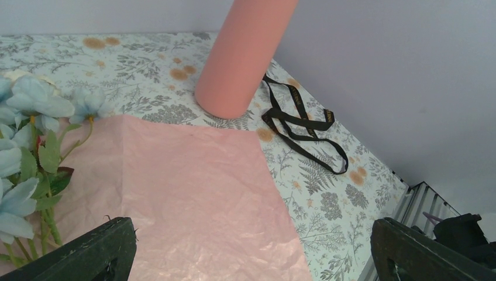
Question: To slide the leaf at (45, 202) toward the salmon-pink vase at (257, 20), which way do I push it, left or right, from the camera's view?
Answer: right

Question: Rebuilding this photo as paper cutout layers, should the salmon-pink vase at (257, 20) be placed behind the fuzzy green stem at (21, 247)?
Answer: yes

Question: Which side of the gripper, right or left, faces away from the fuzzy green stem at (21, 247) in the camera image?
Answer: right

Question: Passing an item from the spot of the fuzzy green stem at (21, 247) to the spot of the salmon-pink vase at (257, 20), which image direction does it move: right or left?
Answer: right

Question: Hand placement for shoving the leaf at (45, 202) toward the gripper: right or left side of it, from the camera's view?
Answer: left

